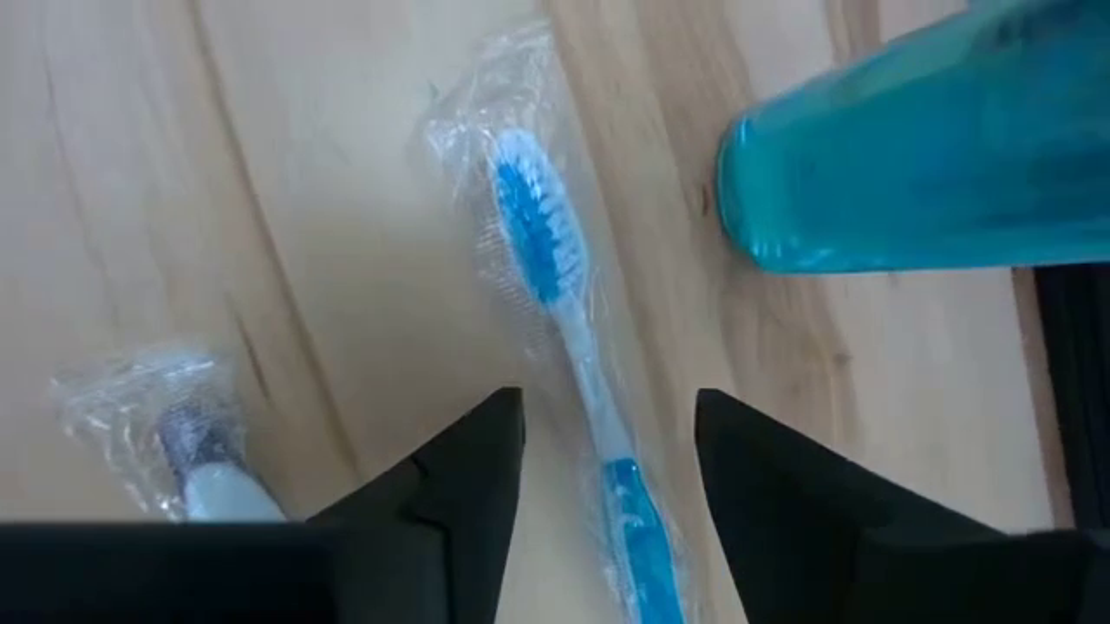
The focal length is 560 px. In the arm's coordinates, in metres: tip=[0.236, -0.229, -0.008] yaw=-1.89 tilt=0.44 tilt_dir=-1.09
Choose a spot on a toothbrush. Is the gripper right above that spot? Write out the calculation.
Toothbrush: at (541, 226)
Spot straight below the gripper: (600, 404)
Error right in the image ≈ -0.013 m
Error up in the image ≈ 0.035 m
Image right, in the arm's axes = (cos(yaw), sin(yaw)) = (cos(-1.89), sin(-1.89)) = (-0.314, -0.949)
Image up, in the arm's axes = (-sin(yaw), cos(yaw)) = (0.949, -0.314)
Move = error right × image right + error up × image up = -0.013 × (-0.314, -0.949) + 0.035 × (0.949, -0.314) = (0.037, 0.001) m
Goal = tip + move = (0.236, -0.229) + (0.037, 0.001) = (0.273, -0.228) m
Distance to move = √(0.037² + 0.001²) = 0.037 m
Lined up (within 0.02 m)? 0.037 ≥ 0.02, so no
